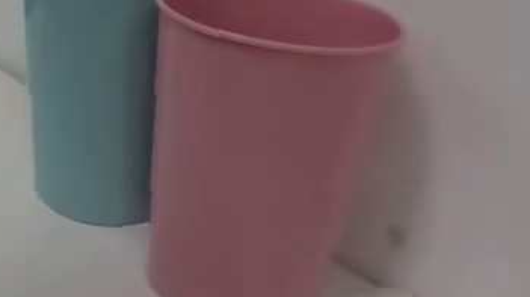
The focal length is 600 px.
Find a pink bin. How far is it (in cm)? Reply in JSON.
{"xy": [265, 160], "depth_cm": 36.8}
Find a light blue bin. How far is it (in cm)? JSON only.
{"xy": [97, 85], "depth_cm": 47.2}
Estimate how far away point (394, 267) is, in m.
0.500
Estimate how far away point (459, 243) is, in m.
0.454
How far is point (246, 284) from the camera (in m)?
0.418
